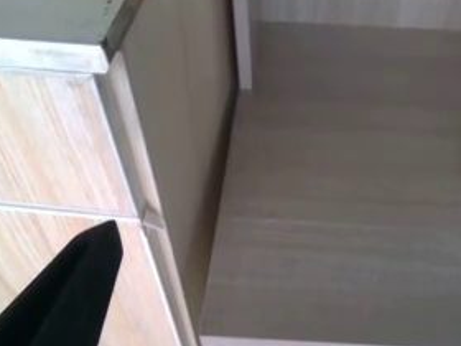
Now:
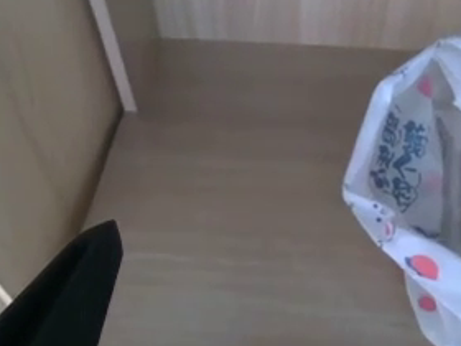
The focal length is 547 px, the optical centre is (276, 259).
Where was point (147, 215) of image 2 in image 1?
[280, 185]
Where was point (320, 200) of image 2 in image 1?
[442, 171]
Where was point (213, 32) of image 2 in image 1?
[313, 15]
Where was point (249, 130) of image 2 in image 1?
[362, 108]
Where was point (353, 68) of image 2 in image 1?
[449, 49]
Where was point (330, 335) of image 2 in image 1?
out of view
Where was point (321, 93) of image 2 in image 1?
[424, 72]
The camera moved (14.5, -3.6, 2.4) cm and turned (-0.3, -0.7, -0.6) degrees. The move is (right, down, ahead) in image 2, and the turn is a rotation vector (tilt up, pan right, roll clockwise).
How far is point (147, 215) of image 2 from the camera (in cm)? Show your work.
Match in image 1: (280, 185)
Lens distortion: small
Without the rotation = (280, 185) rotated by (0.3, 0.7, 0.6) degrees = (287, 182)
Parallax in x = 287 - 147 = 140 px
Pixels from centre = 287 - 276 = 11 px
Depth = (focal length × move right - pixels from centre × move ahead) / parallax = (547 × 14.5 - 11 × 2.4) / 140 = (7931.5 - 26.4) / 140 = 7905.1 / 140 = 56.5 cm
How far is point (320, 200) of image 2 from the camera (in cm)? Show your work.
Match in image 1: (442, 171)
Lens distortion: small
Without the rotation = (442, 171) rotated by (0.3, 0.7, 0.6) degrees = (450, 170)
Parallax in x = 450 - 320 = 130 px
Pixels from centre = 450 - 276 = 174 px
Depth = (focal length × move right - pixels from centre × move ahead) / parallax = (547 × 14.5 - 174 × 2.4) / 130 = (7931.5 - 417.6) / 130 = 7513.9 / 130 = 57.8 cm
